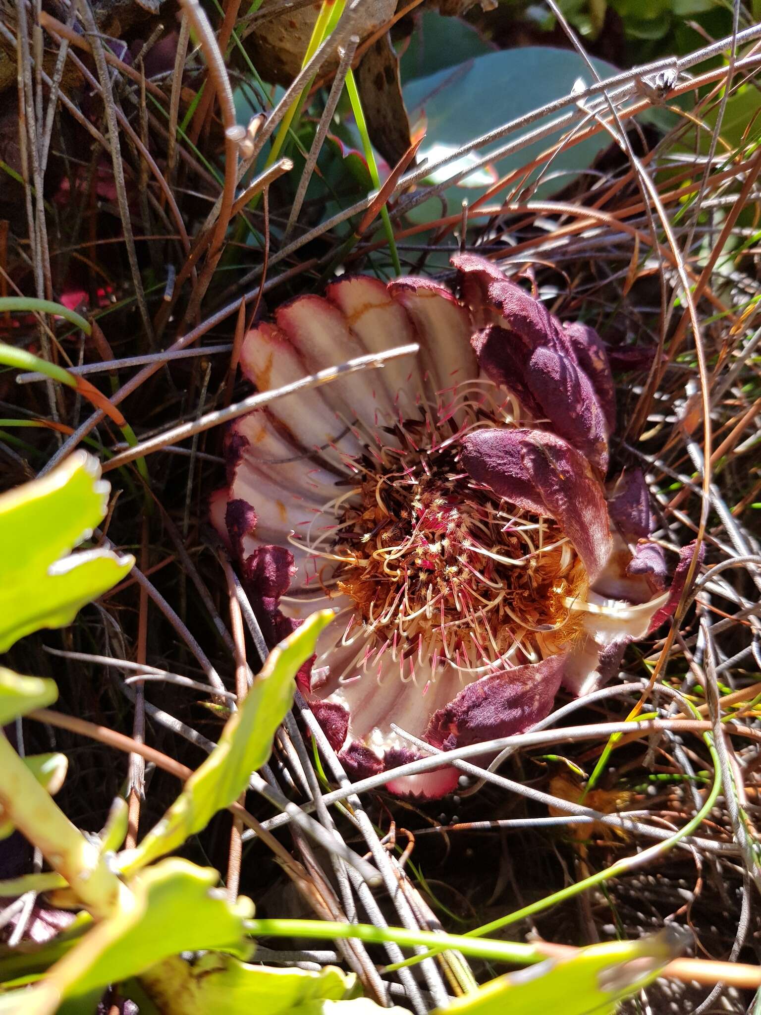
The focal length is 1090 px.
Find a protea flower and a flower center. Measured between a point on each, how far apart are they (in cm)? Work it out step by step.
Protea flower: pixel (439, 515), depth: about 16.6 cm
Flower center: pixel (448, 555), depth: about 16.6 cm
Gap across the image: about 0.6 cm
Depth gap = 16.6 - 16.6 = 0.0 cm
Total distance = sqrt(gap across the image^2 + depth gap^2) = sqrt(0.6^2 + 0.0^2) = 0.6 cm
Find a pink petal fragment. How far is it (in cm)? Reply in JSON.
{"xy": [538, 357], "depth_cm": 13.4}
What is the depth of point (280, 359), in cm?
15.1
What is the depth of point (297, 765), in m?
0.136
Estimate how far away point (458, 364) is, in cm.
16.2
